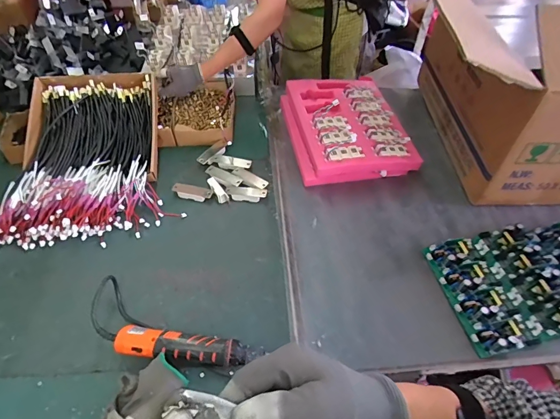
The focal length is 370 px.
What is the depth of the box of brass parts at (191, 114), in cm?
94.7
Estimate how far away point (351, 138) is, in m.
0.864
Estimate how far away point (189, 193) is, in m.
0.799
